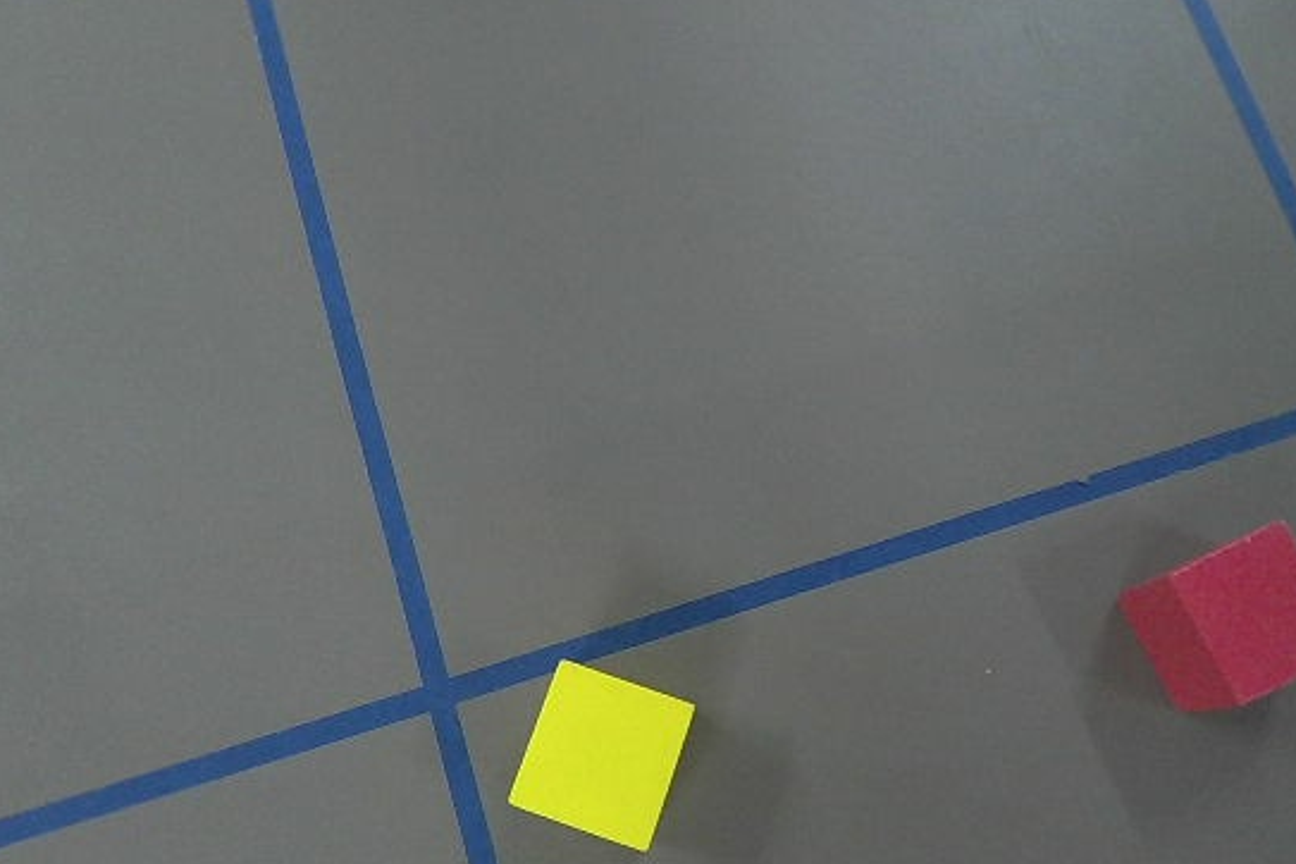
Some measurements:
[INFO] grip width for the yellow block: 5.0 cm.
